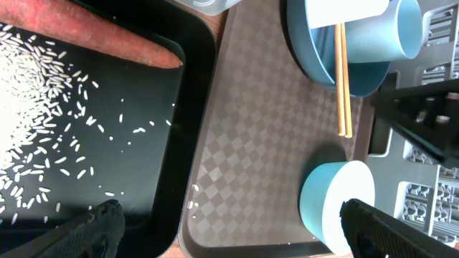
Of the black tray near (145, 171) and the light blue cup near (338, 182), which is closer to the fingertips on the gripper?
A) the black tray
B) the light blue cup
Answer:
A) the black tray
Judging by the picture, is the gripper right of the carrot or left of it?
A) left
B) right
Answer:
B) right
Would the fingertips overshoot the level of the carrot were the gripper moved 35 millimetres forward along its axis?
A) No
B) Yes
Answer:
A) No
